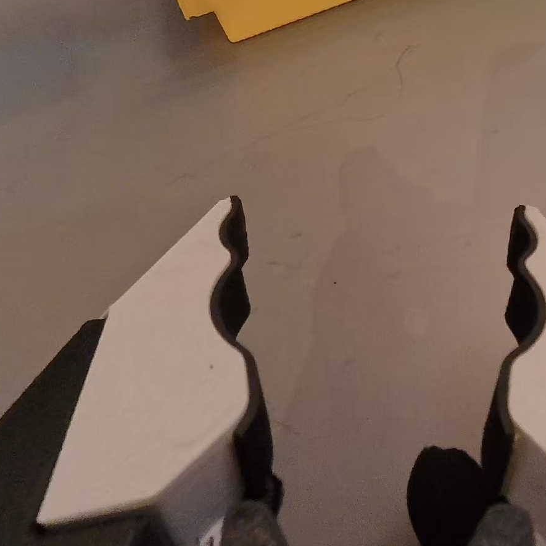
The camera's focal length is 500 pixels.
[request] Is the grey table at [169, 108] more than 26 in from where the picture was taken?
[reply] no
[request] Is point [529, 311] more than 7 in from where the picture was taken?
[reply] no
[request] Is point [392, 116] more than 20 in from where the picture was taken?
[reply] no
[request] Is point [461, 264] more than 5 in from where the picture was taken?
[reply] yes
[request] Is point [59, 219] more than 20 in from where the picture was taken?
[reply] no
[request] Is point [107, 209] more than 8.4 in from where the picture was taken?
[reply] yes
